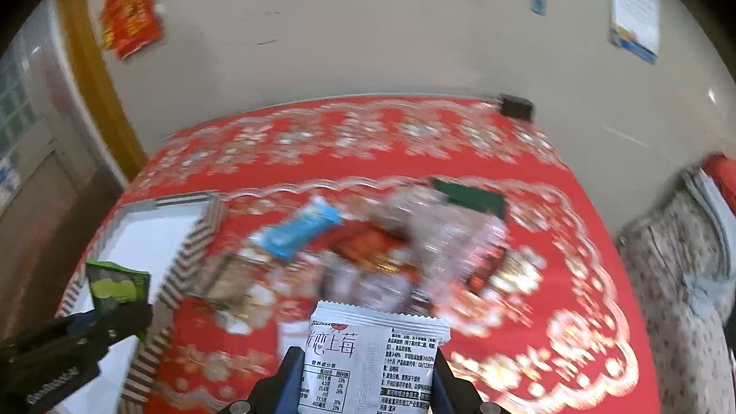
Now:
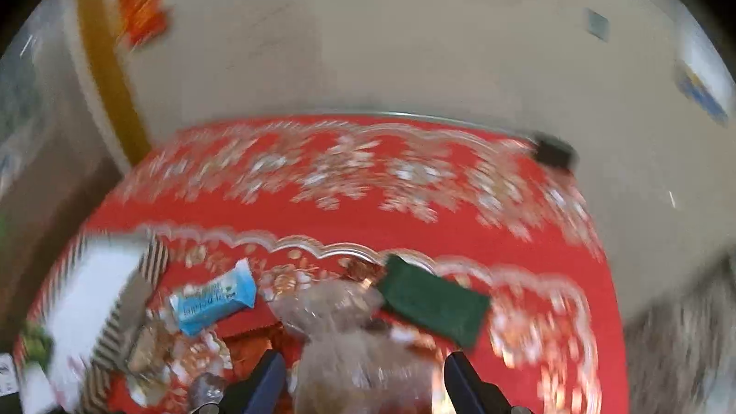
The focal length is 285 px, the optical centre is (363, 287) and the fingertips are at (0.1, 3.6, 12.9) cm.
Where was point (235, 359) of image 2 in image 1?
[349, 251]
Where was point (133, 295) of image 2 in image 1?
[200, 242]
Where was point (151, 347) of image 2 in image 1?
[240, 277]
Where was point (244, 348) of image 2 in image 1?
[355, 242]
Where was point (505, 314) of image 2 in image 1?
[516, 205]
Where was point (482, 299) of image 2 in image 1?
[499, 196]
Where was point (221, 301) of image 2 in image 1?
[314, 220]
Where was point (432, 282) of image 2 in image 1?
[465, 188]
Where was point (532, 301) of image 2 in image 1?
[529, 196]
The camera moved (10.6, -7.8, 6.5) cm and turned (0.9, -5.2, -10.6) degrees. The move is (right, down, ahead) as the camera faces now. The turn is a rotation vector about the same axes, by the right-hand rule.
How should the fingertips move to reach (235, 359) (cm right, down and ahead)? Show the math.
In image 1: (349, 251)
Lens distortion: too large to triangulate
Depth ≈ 18.0 cm
Right of the camera ≈ -8.9 cm
Down from the camera ≈ 5.0 cm
From the fingertips = (right, down, depth) - fingertips = (-8.9, 5.0, 18.0) - (0.1, 3.6, 12.9) = (-9.0, 1.4, 5.1) cm
Between the fingers? no
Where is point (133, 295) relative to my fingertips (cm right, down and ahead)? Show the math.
In image 1: (200, 242)
Lens distortion: too large to triangulate
Depth ≈ 21.1 cm
Right of the camera ≈ -22.5 cm
Down from the camera ≈ 0.8 cm
From the fingertips = (right, down, depth) - fingertips = (-22.5, 0.8, 21.1) - (0.1, 3.6, 12.9) = (-22.6, -2.8, 8.2) cm
Between the fingers? no
